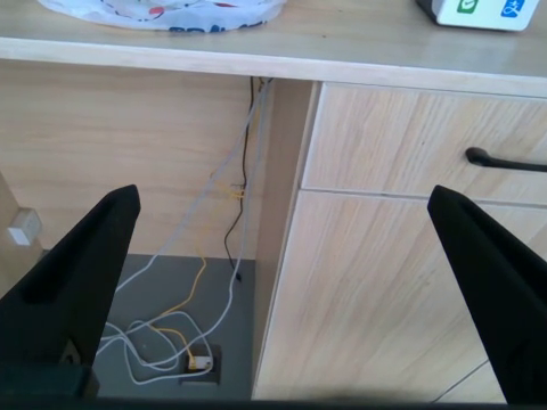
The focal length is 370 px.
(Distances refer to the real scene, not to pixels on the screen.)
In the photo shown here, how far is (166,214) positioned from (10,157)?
45.6 centimetres

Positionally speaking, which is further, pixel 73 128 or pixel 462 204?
pixel 73 128

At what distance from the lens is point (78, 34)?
0.34m

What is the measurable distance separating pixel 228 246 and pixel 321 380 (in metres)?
0.57

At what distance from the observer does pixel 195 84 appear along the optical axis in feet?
2.95

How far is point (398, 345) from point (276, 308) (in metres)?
0.28

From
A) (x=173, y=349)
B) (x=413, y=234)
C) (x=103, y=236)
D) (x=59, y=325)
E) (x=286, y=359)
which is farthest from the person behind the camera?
(x=173, y=349)

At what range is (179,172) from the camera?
1.08 metres

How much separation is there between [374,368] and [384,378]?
70 millimetres

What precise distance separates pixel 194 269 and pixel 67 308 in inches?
49.88

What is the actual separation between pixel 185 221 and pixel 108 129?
14.73 inches

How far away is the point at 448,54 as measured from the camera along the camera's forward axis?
38.5 cm

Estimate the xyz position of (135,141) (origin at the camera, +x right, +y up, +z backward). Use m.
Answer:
(-0.367, 0.166, -1.013)

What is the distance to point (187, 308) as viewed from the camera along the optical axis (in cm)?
122.3

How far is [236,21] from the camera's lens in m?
0.37

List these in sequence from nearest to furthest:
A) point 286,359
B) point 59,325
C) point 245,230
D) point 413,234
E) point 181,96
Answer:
point 59,325, point 413,234, point 286,359, point 181,96, point 245,230

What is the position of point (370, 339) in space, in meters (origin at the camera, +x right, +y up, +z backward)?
(0.187, -0.260, -0.740)

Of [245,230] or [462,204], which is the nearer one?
[462,204]

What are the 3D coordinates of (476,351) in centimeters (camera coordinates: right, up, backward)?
(40.5, -29.3, -77.7)

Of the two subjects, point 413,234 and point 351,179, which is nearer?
point 351,179

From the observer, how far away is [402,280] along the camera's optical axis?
596 mm

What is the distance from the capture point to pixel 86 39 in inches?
13.34

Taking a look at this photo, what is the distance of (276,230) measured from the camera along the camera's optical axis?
0.63 meters
